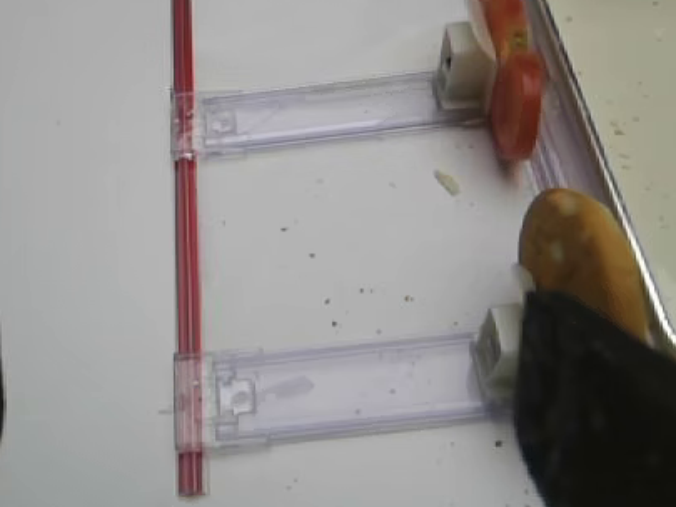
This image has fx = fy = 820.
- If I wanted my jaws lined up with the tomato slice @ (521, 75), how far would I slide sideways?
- The arm's lateral step to align the jaws with the tomato slice @ (521, 75) is 111 mm right.
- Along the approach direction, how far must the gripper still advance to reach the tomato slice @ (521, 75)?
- The forward distance from the fingertips along the tool axis to the tomato slice @ (521, 75) is 223 mm.
